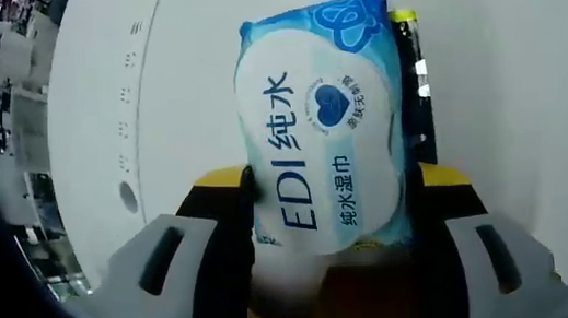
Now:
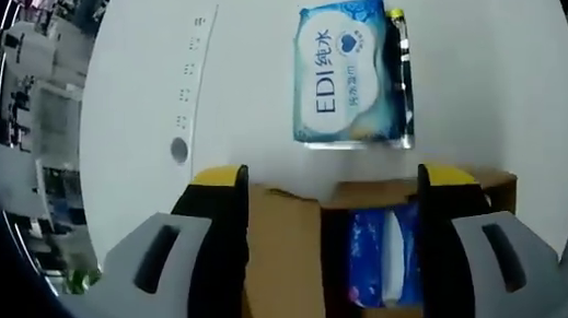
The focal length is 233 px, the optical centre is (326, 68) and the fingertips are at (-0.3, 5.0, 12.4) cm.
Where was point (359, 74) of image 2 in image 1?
[359, 173]
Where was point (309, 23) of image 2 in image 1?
[251, 54]
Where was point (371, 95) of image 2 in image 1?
[384, 210]
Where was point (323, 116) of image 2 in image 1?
[297, 232]
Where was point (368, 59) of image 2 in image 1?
[376, 142]
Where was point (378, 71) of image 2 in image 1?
[396, 161]
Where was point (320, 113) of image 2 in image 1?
[291, 227]
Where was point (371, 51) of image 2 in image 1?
[382, 126]
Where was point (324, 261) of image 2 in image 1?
out of view
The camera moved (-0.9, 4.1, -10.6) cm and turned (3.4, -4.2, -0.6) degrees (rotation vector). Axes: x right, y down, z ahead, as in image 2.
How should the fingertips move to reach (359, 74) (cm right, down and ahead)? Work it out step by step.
Match in image 1: (359, 173)
Lens distortion: small
With the camera's turn undone = (359, 173) rotated by (-3.4, 4.2, 0.6) degrees = (377, 192)
Parallax in y = 192 − 74 = 118 px
Pixels from centre = 192 − 68 = 124 px
Depth = (focal length × move down − pixels from centre × move ahead) / parallax = (233 × 4.1 − 124 × (-10.6)) / 118 = (955.3 − (-1314.4)) / 118 = 2269.7 / 118 = 19.2 cm
Right of the camera = (x − centre x) × depth / focal length = (359 − 326) × 19.2 / 233 = 2.7 cm
Down from the camera = (y − centre y) × depth / focal length = (74 − 68) × 19.2 / 233 = 0.5 cm
Offset = (right, down, depth) − fingertips = (2.7, 0.5, 19.2) − (-0.3, 5.0, 12.4) = (3.0, -4.5, 6.8) cm
Would the fingertips close on that exact spot? no
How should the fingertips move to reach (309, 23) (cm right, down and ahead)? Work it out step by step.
Match in image 1: (251, 54)
Lens distortion: small
With the camera's turn undone = (251, 54) rotated by (-3.4, 4.2, 0.6) degrees = (270, 67)
Parallax in y = 67 − 23 = 44 px
Pixels from centre = 67 − 68 = -1 px
Depth = (focal length × move down − pixels from centre × move ahead) / parallax = (233 × 4.1 − (-1) × (-10.6)) / 44 = (955.3 − 10.6) / 44 = 944.7 / 44 = 21.5 cm
Right of the camera = (x − centre x) × depth / focal length = (309 − 326) × 21.5 / 233 = -1.6 cm
Down from the camera = (y − centre y) × depth / focal length = (23 − 68) × 21.5 / 233 = -4.2 cm
Offset = (right, down, depth) − fingertips = (-1.6, -4.2, 21.5) − (-0.3, 5.0, 12.4) = (-1.3, -9.2, 9.1) cm
Would the fingertips close on that exact spot? no
